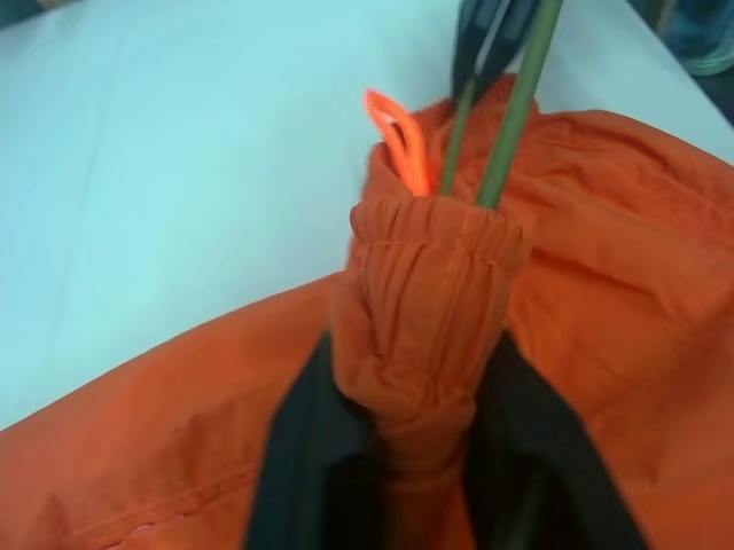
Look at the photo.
**From where this photo was taken, how far away is the spot at (483, 281)? [meters]**
0.064

**Can you measure the spot at (671, 91) to the spot at (501, 315)? [meters]**
0.212

**Depth difference? the spot at (382, 36) vs. the spot at (671, 91). [meters]**
0.111

